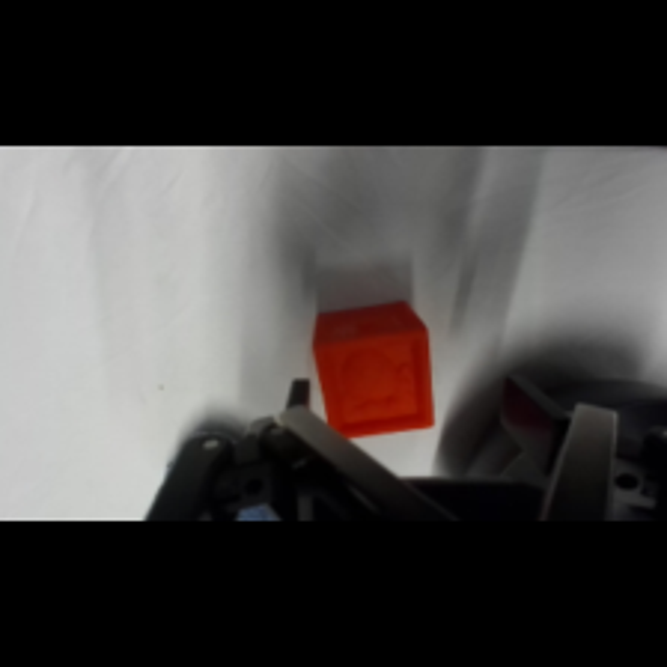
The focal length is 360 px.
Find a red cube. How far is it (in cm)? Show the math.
Pixel: (373, 364)
Edges: (366, 310), (384, 434)
Apparent size = sqrt((384 - 366)**2 + (434 - 310)**2) = 125 px
True size ~ 6.7 cm
Distance from the camera = focal length * true size / apparent size = 360 * 6.7 / 125 = 19.3 cm
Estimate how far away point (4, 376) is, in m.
0.223
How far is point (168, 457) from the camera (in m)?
0.243
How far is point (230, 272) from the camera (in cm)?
20.7
